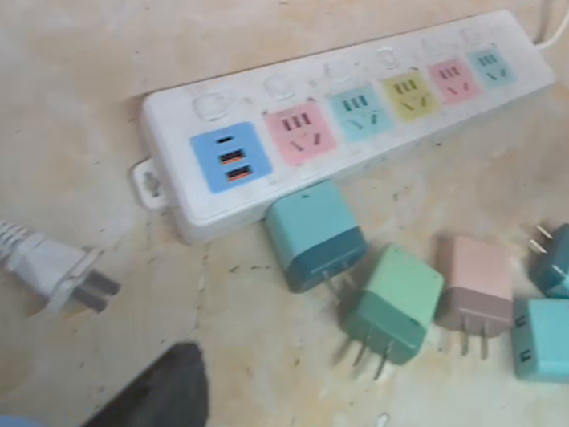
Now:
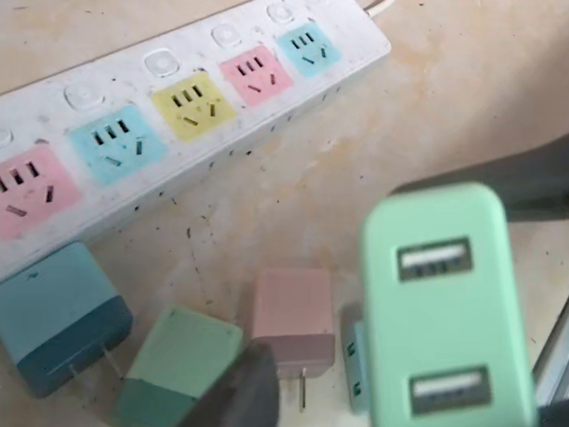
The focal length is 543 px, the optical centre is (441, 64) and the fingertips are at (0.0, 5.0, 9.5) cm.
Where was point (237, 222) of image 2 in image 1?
[429, 198]
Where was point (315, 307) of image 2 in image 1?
[498, 274]
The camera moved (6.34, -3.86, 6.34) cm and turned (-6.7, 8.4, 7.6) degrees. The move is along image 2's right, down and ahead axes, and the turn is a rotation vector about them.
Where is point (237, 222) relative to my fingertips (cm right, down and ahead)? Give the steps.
Same point in image 1: (429, 198)
Lens distortion: small
Without the rotation = (429, 198) rotated by (6.7, -8.4, -7.6) degrees = (363, 139)
Shift in x = 363 - 237 = 126 px
Pixels from centre = 363 - 441 = -78 px
Depth = (focal length * move right - pixels from centre * move ahead) / shift = (543 * 6.34 - (-78) * 6.34) / 126 = (3442.62 - (-494.52)) / 126 = 3937.14 / 126 = 31.2 cm
Right of the camera ≈ -11.8 cm
Down from the camera ≈ 8.6 cm
Offset = (right, down, depth) - fingertips = (-11.8, 8.6, 31.2) - (0.0, 5.0, 9.5) = (-11.8, 3.6, 21.7) cm
Between the fingers? no
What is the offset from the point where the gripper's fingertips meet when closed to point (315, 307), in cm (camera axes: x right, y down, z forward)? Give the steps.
Same point in image 1: (498, 274)
Lens distortion: small
Without the rotation = (498, 274) rotated by (6.7, -8.4, -7.6) degrees = (440, 199)
Shift in x = 440 - 315 = 125 px
Pixels from centre = 440 - 441 = -1 px
Depth = (focal length * move right - pixels from centre * move ahead) / shift = (543 * 6.34 - (-1) * 6.34) / 125 = (3442.62 - (-6.34)) / 125 = 3448.96 / 125 = 27.6 cm
Right of the camera ≈ -6.4 cm
Down from the camera ≈ 11.6 cm
Offset = (right, down, depth) - fingertips = (-6.4, 11.6, 27.6) - (0.0, 5.0, 9.5) = (-6.4, 6.6, 18.1) cm
Between the fingers? no
